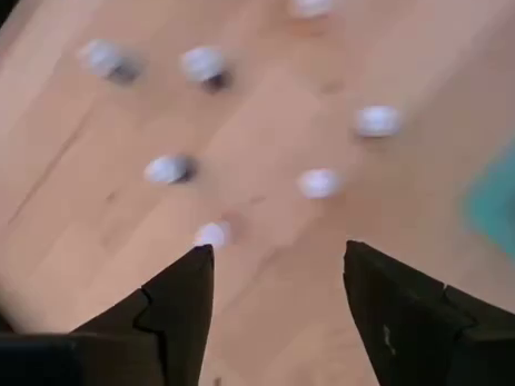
**How far does the arm still need to advance before the fingertips are even with the white cap at 378,118? Use mm.**
140 millimetres

**Gripper needs to face the white cap at 378,118. What's the shift across and up/down? Use mm.**
79 millimetres right and 19 millimetres up

